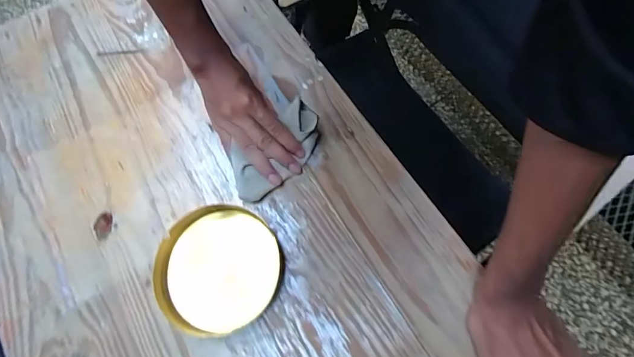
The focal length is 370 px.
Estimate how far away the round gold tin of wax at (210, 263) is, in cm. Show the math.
Edges: (216, 204), (216, 337)
Physical span ≈ 15.4 cm
Apparent span = 337 - 204 = 133 px
Distance = focal length · physical span / apparent span = 370 · 15.4 / 133 = 42.8 cm
